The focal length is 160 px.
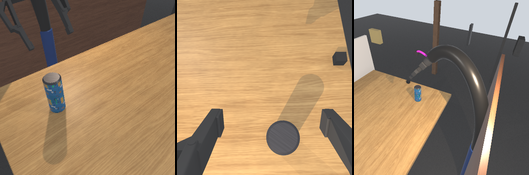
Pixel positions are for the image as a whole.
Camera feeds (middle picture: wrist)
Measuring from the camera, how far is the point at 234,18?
1.640 feet

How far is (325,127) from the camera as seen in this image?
14.3 cm

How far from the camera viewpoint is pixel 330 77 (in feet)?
1.387

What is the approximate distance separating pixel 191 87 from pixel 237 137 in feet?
0.597

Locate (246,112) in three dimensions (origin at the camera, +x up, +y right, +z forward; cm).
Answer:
(-6.1, -4.4, 40.7)

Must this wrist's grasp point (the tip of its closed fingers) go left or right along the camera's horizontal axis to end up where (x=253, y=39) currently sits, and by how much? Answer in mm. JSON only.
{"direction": "left", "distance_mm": 37}

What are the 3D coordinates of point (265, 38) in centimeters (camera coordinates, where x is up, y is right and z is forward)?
(14.0, 0.3, 47.1)

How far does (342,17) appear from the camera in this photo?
132.4cm

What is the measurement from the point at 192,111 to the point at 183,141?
337mm

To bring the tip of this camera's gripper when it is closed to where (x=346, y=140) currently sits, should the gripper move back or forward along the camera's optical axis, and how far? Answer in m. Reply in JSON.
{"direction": "back", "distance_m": 0.042}

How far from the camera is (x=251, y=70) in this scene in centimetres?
44.3

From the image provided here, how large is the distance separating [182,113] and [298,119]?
29.0cm

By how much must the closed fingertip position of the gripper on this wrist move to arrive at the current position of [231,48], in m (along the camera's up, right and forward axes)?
(0.139, -0.102, 0.313)

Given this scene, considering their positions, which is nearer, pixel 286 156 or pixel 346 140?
pixel 346 140

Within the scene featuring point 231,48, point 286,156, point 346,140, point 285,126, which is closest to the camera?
point 346,140

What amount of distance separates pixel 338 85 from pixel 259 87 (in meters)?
0.199

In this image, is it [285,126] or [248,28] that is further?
[248,28]

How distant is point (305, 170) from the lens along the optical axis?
360 millimetres

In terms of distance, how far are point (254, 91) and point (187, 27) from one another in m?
0.295

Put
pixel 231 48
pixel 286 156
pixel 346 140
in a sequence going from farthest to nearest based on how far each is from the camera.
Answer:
pixel 231 48, pixel 286 156, pixel 346 140

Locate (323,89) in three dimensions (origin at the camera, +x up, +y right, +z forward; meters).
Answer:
(-0.004, 0.149, 0.414)

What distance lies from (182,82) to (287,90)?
280 mm

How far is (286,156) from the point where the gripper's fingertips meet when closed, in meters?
0.254

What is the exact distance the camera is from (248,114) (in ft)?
1.330

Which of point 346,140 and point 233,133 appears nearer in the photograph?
point 346,140

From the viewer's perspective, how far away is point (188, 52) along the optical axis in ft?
1.549

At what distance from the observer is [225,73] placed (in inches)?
17.48
